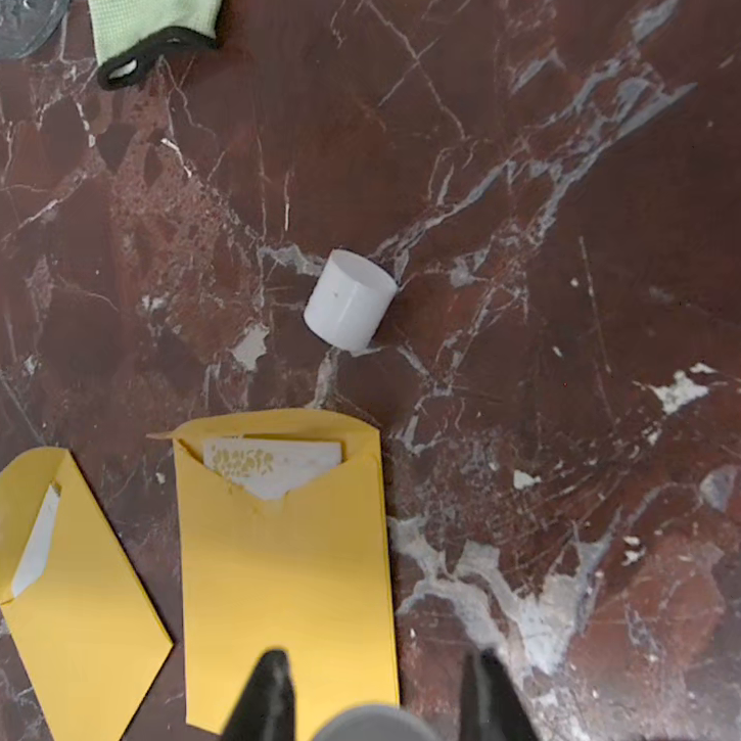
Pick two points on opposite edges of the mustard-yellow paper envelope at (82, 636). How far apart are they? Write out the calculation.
Actual size ≈ 12.8 cm
Edges: (0, 473), (127, 725)
Size in pixels = √((127 − 0)² + (725 − 473)²) = 282 px
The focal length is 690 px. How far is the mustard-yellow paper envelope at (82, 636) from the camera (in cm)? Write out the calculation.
Depth = focal length × actual size / size in pixels = 690 × 12.8 / 282 = 31.3 cm
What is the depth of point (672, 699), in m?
0.17
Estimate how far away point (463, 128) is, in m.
0.22
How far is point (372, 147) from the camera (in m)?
0.24
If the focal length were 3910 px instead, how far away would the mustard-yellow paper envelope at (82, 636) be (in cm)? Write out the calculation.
Depth = focal length × actual size / size in pixels = 3910 × 12.8 / 282 = 177.5 cm
